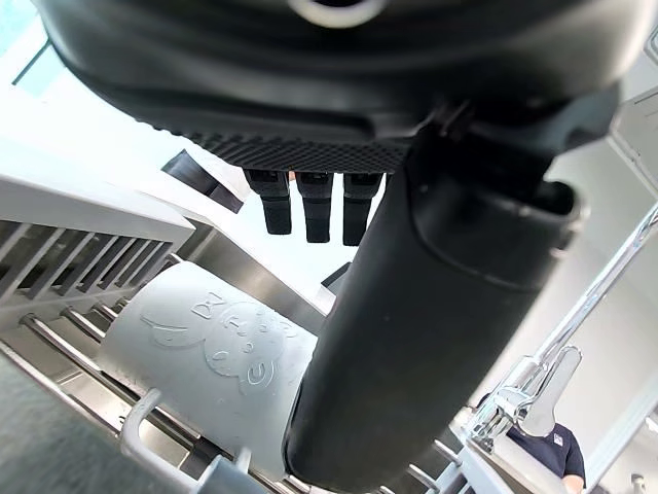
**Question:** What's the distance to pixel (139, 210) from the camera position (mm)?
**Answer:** 182

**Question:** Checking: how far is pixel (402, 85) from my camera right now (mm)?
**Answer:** 43

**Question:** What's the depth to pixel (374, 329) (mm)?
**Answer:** 69

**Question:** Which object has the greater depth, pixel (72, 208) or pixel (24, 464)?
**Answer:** pixel (72, 208)

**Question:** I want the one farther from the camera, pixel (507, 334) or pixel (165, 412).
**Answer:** pixel (165, 412)

